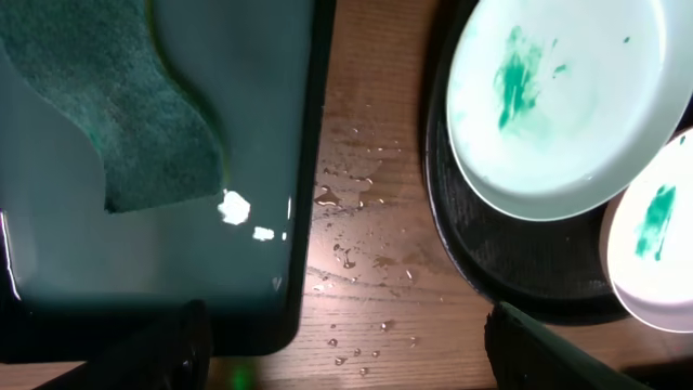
**Question:** how far do I still have to push forward to be even with the sponge at (120, 108)
[metres] Roughly is fine. Return JSON.
**Answer:** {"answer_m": 0.11}

**Question:** left shift needed to align gripper with the teal tray at (164, 255)? Return JSON.
**Answer:** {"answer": true}

**Question:** Side offset from my fingertips to the sponge at (120, 108)? [metres] Roughly is fine. Return JSON. Positive means left.
**Answer:** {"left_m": 0.12}

